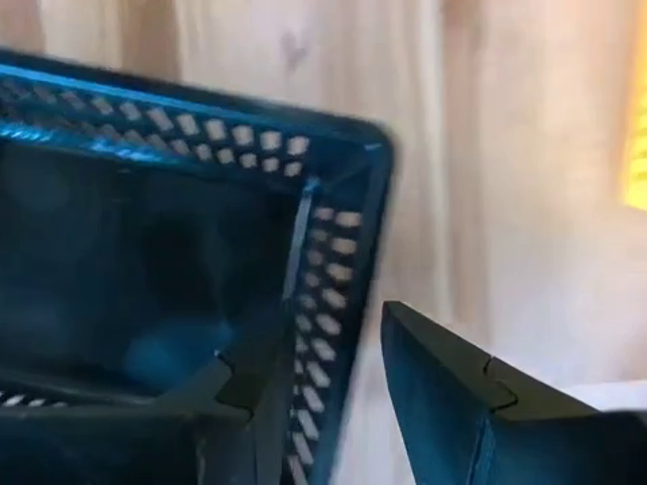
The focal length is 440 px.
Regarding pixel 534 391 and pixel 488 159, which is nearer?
pixel 534 391

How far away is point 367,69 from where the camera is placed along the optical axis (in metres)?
0.148

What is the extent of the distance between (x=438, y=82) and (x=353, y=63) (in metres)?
0.030

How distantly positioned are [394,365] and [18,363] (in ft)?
0.430

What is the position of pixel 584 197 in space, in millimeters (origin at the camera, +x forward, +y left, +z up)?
(158, -93, 16)

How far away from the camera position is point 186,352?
149mm

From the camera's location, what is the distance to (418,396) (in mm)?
81

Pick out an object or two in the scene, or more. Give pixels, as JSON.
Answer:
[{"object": "black basket", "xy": [324, 303]}]

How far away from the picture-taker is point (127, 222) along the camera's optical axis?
144mm

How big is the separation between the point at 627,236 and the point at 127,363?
18.4 cm

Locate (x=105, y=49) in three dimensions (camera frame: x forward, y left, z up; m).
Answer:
(0.141, 0.072, 0.064)

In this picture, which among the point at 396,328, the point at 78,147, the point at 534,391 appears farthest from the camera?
the point at 78,147

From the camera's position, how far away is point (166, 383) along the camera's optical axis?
14.9cm

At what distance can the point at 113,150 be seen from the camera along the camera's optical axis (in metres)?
0.140

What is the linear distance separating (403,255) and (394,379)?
66 millimetres

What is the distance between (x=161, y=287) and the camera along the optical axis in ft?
0.481

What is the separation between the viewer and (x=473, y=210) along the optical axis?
15.5 cm
